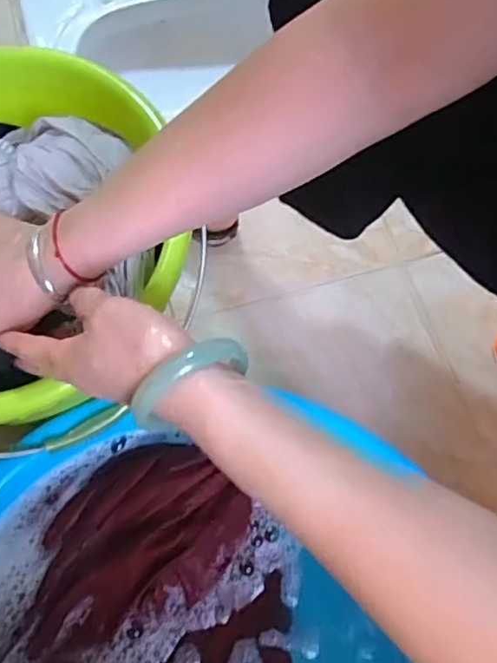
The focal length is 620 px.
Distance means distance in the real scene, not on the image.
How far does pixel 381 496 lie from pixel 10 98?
0.452m

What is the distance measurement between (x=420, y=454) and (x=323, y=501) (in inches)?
18.44

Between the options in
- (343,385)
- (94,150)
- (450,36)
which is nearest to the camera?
(450,36)

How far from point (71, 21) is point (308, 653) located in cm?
86.9

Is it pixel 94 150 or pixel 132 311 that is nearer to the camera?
pixel 132 311

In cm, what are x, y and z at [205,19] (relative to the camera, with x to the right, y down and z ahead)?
(-7.0, -50.5, 93.5)

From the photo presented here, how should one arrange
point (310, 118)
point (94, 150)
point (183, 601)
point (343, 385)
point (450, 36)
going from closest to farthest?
point (450, 36), point (310, 118), point (94, 150), point (183, 601), point (343, 385)

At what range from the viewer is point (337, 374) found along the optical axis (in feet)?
2.344

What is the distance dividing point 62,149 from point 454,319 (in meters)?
0.504

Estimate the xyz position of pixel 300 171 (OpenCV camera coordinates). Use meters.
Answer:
(0.028, -0.089, 0.331)

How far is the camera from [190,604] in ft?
1.723

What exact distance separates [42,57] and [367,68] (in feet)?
1.064

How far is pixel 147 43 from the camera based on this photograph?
3.041 ft

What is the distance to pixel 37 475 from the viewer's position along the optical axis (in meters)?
0.539

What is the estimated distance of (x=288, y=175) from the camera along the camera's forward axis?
0.332 m

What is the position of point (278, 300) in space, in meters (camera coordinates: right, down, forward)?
(0.035, -0.043, 0.756)

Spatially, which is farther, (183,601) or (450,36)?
(183,601)

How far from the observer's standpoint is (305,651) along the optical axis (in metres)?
0.523

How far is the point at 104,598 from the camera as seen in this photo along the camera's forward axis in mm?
514

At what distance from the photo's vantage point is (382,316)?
76.5 centimetres

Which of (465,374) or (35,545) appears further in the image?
(465,374)

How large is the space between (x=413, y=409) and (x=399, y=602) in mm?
476

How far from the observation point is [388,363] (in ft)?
2.394
